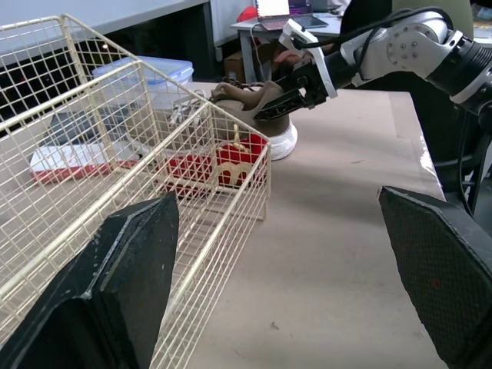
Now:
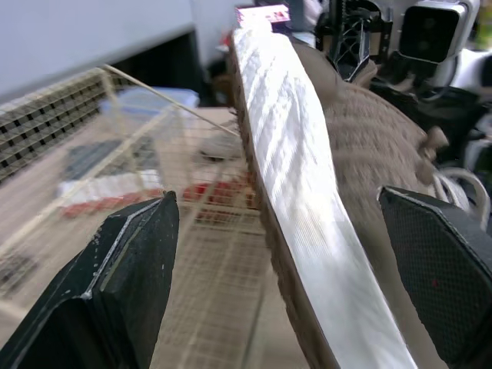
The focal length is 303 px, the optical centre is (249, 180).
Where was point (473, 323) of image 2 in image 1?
on the gripper
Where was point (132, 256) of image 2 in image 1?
on the gripper
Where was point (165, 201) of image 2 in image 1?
on the gripper
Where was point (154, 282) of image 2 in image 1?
on the gripper
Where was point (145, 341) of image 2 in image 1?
on the gripper
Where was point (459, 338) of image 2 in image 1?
on the gripper
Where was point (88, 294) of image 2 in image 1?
on the gripper
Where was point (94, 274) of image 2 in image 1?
on the gripper
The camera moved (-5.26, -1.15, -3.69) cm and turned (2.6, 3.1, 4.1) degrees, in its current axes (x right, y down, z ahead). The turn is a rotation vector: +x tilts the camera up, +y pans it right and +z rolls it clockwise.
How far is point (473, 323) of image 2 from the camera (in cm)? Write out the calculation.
Match in image 1: it moves with the camera, so can't triangulate
Depth by eye ≈ 6.0 cm
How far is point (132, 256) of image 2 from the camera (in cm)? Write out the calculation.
Match in image 1: it moves with the camera, so can't triangulate
Depth by eye ≈ 6.5 cm
